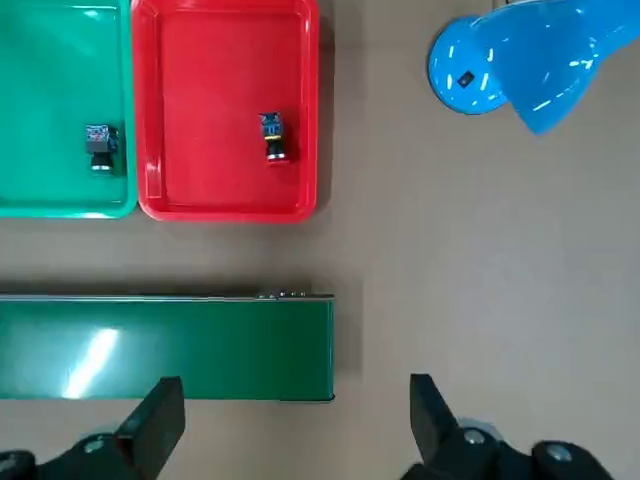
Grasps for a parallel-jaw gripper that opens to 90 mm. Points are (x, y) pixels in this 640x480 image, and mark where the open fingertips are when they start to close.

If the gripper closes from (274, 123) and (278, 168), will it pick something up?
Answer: No

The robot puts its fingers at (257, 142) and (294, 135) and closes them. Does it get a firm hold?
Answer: Yes

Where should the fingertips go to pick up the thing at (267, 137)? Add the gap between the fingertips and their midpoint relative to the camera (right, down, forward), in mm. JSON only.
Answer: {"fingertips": [[259, 142], [291, 137]], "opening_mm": 49, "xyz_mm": [-68, -152, 579]}

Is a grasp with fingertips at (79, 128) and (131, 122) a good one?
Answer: No

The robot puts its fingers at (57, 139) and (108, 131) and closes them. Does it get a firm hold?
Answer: No

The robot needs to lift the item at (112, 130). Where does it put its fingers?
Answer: [[81, 154], [132, 148]]

